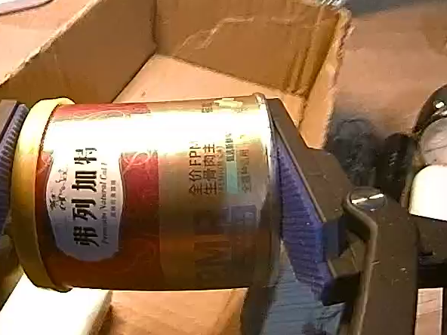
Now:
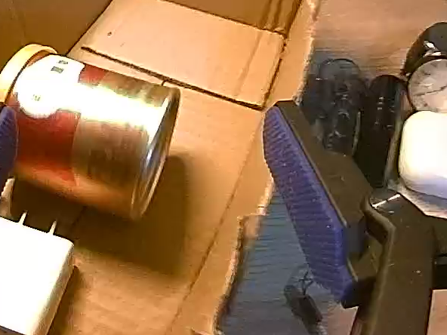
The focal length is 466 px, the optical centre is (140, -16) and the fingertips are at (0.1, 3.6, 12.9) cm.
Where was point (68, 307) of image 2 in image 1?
out of view
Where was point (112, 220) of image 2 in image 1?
[144, 262]
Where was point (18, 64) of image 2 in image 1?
[44, 112]
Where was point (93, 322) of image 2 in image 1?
out of view
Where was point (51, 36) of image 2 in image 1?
[87, 94]
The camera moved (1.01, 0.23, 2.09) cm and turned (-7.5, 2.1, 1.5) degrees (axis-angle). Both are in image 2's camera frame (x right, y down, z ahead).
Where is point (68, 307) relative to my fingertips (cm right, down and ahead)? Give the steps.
Same point in image 1: out of view, so can't triangulate
Estimated depth: about 14.2 cm
Right of the camera: about -2.7 cm
Down from the camera: about 12.1 cm
From the fingertips = (right, down, depth) - fingertips = (-2.7, 12.1, 14.2) - (0.1, 3.6, 12.9) = (-2.8, 8.5, 1.3) cm
Would closing now pinch that exact spot? no
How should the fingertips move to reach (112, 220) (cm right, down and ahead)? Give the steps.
Same point in image 1: (144, 262)
Lens distortion: too large to triangulate
Estimated depth: about 17.3 cm
Right of the camera: about -1.1 cm
Down from the camera: about 9.7 cm
From the fingertips = (right, down, depth) - fingertips = (-1.1, 9.7, 17.3) - (0.1, 3.6, 12.9) = (-1.2, 6.1, 4.4) cm
Would closing now pinch that exact spot? no
